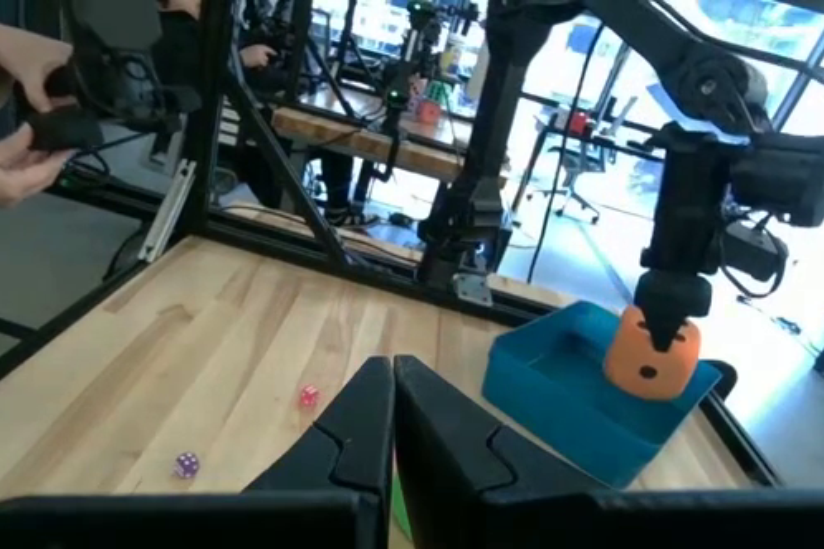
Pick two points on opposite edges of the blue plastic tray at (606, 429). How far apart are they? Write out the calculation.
Physical size: about 20.3 cm
Opposite edges: (524, 327), (670, 435)
Size in the image = sqrt((670 - 524)^2 + (435 - 327)^2) = 182 px
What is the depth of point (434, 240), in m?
0.742
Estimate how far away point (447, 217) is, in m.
0.720
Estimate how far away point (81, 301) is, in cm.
56.9
